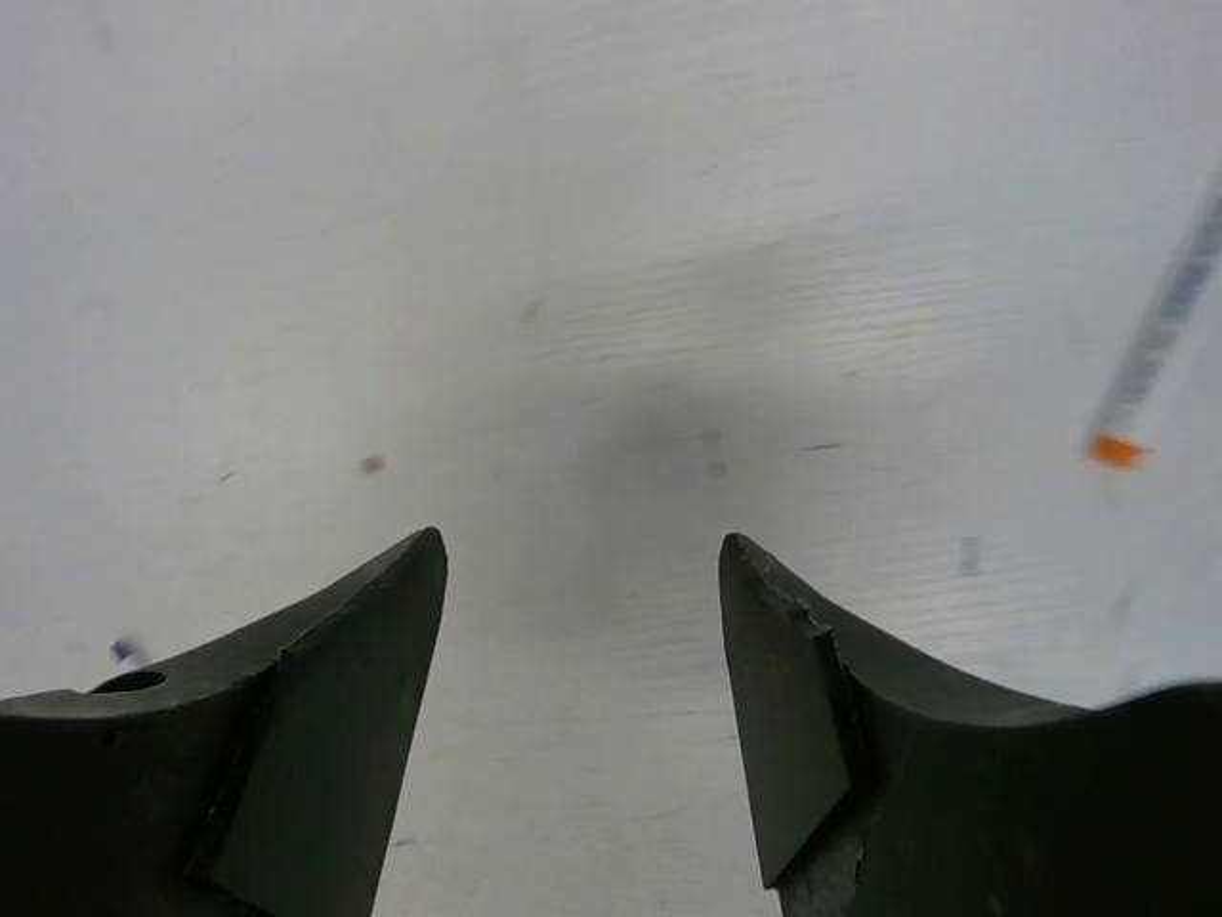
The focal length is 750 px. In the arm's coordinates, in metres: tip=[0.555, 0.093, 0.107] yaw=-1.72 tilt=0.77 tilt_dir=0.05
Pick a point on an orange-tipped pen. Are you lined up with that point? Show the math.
Orange-tipped pen: pixel (1150, 352)
Where the gripper would land if lowered straight down: (643, 487)
Gap right in the image ≈ 0.139 m
Gap up in the image ≈ 0.042 m
Image right, in the arm's axes = (cos(yaw), sin(yaw)) = (cos(-1.72), sin(-1.72)) = (-0.149, -0.989)
Image up, in the arm's axes = (-sin(yaw), cos(yaw)) = (0.989, -0.149)
Move = gap right · image right + gap up · image up = 0.139 · (-0.149, -0.989) + 0.042 · (0.989, -0.149) = (0.021, -0.144) m
Goal = tip + move = (0.555, 0.093) + (0.021, -0.144) = (0.576, -0.051) m
Distance to move = √(0.021² + (-0.144)²) = 0.146 m
Lined up (within 0.02 m)? 0.146 ≥ 0.02, so no
